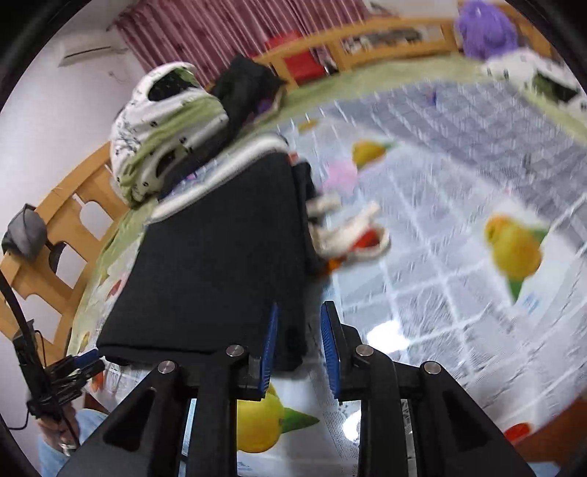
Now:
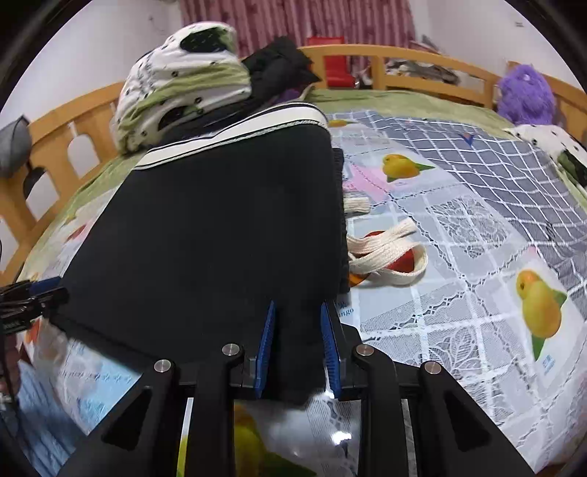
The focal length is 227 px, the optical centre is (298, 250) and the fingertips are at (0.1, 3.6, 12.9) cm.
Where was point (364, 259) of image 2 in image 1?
[340, 245]
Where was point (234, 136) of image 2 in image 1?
[221, 179]
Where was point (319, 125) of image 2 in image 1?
[279, 149]
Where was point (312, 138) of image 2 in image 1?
[276, 165]
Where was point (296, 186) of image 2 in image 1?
[271, 208]
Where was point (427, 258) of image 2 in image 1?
[389, 232]
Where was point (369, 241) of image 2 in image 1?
[343, 230]
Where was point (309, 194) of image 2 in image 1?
[280, 211]
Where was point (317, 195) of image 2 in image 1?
[286, 210]
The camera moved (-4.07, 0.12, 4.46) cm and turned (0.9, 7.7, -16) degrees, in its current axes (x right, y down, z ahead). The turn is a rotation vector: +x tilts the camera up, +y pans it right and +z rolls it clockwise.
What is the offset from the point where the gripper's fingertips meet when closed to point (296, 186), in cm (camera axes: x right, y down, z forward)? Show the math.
Match in image 1: (271, 208)
Lens distortion: small
With the camera's turn undone = (271, 208) rotated by (-0.9, -7.7, 16) degrees = (252, 201)
Shift in x = 252 - 296 = -44 px
Pixels from centre = 252 - 298 = -46 px
Depth = (focal length * move right - pixels from centre * move ahead) / shift = (227 * (-4.07) - (-46) * 4.46) / (-44) = (-923.89 - (-205.16)) / (-44) = -718.73 / (-44) = 16.3 cm
Right of the camera = (x - centre x) * depth / focal length = (296 - 298) * 16.3 / 227 = -0.1 cm
Down from the camera = (y - centre y) * depth / focal length = (186 - 250) * 16.3 / 227 = -4.6 cm
From the fingertips = (right, down, depth) - fingertips = (-0.1, -4.6, 16.3) - (0.1, 3.6, 12.9) = (-0.2, -8.2, 3.4) cm
Between the fingers? no
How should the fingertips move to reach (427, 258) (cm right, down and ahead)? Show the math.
Match in image 1: (389, 232)
Lens distortion: too large to triangulate
Estimated depth ~ 14.1 cm
Right of the camera ~ 9.1 cm
Down from the camera ~ 0.6 cm
From the fingertips = (right, down, depth) - fingertips = (9.1, 0.6, 14.1) - (0.1, 3.6, 12.9) = (9.0, -3.0, 1.2) cm
Between the fingers? no
